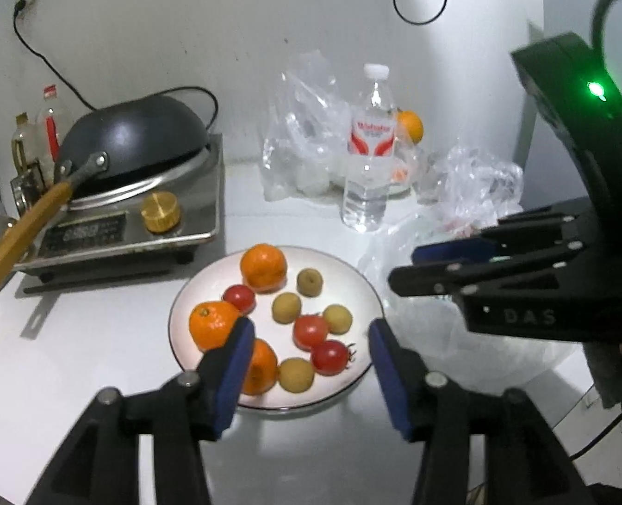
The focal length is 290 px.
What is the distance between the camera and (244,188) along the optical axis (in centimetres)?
51.3

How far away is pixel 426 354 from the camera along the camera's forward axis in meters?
0.219

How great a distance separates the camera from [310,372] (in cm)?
18.6

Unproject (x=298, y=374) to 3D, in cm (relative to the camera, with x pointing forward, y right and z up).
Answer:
(18.0, -0.8, -8.3)

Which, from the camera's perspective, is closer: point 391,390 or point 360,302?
point 391,390

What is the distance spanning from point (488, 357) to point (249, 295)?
0.755ft

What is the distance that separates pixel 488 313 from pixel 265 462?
0.162 meters

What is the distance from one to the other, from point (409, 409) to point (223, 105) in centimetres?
67.1

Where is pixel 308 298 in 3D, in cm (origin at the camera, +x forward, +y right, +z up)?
(27.0, -0.2, -4.4)

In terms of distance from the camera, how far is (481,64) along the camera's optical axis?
602mm

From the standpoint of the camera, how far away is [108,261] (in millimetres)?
270

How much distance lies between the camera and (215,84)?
21.09 inches

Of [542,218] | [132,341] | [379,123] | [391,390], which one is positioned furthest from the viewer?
[379,123]

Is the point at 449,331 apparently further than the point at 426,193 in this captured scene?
No

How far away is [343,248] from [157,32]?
0.623 meters

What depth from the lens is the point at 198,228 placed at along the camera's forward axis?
261 millimetres

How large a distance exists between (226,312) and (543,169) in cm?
79.3

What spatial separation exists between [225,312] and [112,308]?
0.157 meters

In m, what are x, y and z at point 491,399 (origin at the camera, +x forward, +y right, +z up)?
(0.062, 0.053, -0.043)

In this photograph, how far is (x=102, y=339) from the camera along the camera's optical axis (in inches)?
8.41

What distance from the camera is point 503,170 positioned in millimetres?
334

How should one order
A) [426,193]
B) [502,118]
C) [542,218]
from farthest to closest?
[502,118] → [426,193] → [542,218]
